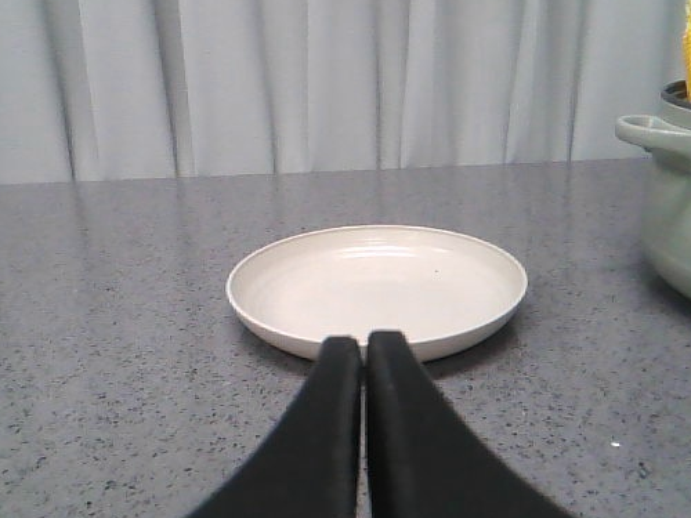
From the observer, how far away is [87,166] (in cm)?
84.5

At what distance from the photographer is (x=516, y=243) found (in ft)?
1.91

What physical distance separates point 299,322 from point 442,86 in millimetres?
472

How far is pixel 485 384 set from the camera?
38.1cm

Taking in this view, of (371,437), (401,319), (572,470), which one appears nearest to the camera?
(371,437)

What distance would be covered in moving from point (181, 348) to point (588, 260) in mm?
316

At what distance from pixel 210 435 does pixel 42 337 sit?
173mm

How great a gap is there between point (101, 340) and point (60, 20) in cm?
51.0

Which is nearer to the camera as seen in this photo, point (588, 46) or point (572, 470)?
point (572, 470)

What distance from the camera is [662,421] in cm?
34.5

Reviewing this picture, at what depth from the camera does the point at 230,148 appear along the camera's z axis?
836mm

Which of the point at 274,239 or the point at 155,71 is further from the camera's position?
the point at 155,71

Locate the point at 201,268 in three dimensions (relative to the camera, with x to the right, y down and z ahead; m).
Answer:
(-0.116, 0.008, 0.560)

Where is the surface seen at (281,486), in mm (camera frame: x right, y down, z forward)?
(-7, 24, 75)

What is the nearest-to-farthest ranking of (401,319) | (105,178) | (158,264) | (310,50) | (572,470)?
(572,470), (401,319), (158,264), (310,50), (105,178)

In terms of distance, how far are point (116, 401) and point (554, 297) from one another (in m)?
0.29

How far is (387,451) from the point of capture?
86mm

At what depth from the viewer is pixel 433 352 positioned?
38.2 cm

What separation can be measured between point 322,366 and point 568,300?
0.40 m

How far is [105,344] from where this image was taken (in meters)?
0.45

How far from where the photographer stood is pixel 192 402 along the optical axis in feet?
1.24

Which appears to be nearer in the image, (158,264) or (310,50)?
(158,264)

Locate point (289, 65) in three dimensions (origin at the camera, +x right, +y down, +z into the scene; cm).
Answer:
(-6.7, -23.2, 81.4)
